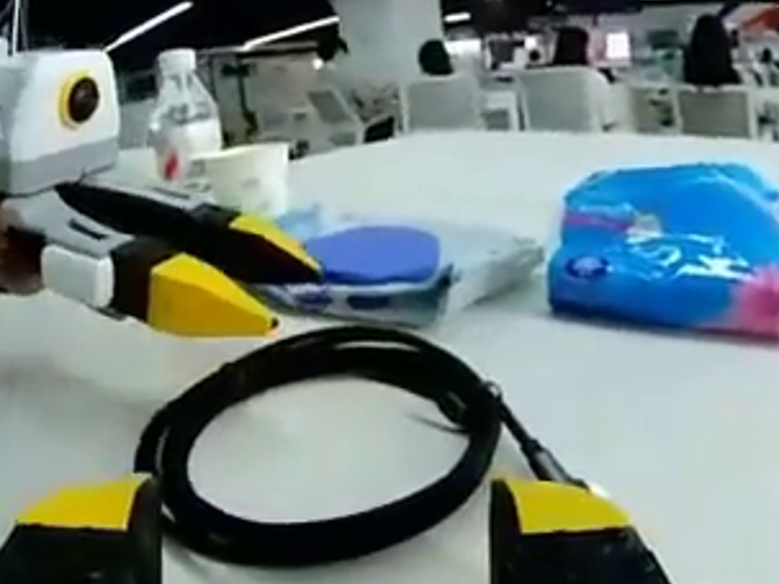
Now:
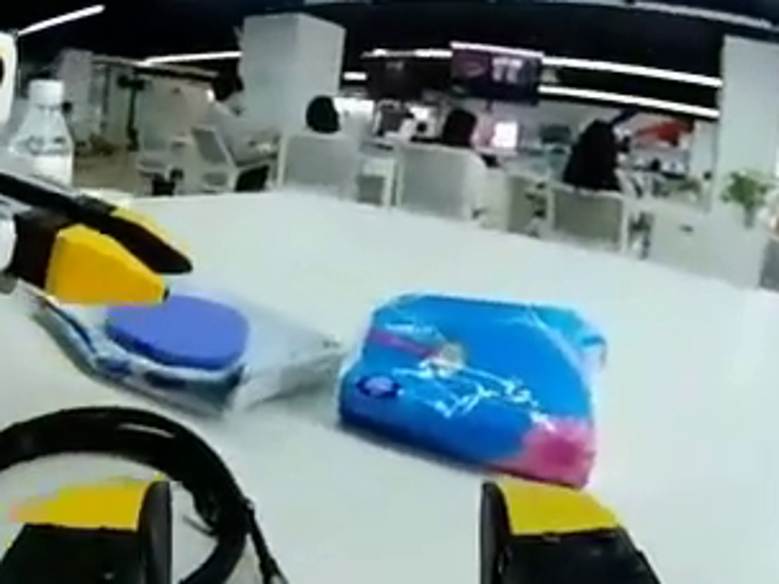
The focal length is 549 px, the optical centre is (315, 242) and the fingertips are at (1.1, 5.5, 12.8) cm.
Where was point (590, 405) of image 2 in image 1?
out of view
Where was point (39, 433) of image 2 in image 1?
[253, 370]
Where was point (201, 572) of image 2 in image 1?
[458, 469]
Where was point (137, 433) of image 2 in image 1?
[358, 349]
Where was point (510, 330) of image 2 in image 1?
[699, 190]
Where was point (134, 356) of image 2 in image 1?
[330, 286]
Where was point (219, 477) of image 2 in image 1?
[459, 374]
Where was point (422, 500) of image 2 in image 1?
[645, 371]
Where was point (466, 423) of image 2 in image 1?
[675, 288]
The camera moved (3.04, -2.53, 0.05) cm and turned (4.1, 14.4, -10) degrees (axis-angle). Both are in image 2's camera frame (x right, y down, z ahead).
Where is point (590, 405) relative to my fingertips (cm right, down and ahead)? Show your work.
In image 1: out of view, so can't triangulate
Estimated depth ≈ 23.1 cm
Right of the camera ≈ 13.2 cm
Down from the camera ≈ 7.8 cm
From the fingertips = (right, down, depth) - fingertips = (13.2, 7.8, 23.1) - (1.1, 5.5, 12.8) = (12.1, 2.3, 10.3) cm
Between the fingers? no
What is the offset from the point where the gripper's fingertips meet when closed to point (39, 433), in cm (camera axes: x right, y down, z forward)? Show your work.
In image 1: (253, 370)
Lens distortion: too large to triangulate
Estimated depth ≈ 21.3 cm
Right of the camera ≈ -12.4 cm
Down from the camera ≈ 8.6 cm
From the fingertips = (right, down, depth) - fingertips = (-12.4, 8.6, 21.3) - (1.1, 5.5, 12.8) = (-13.5, 3.1, 8.5) cm
Between the fingers? no
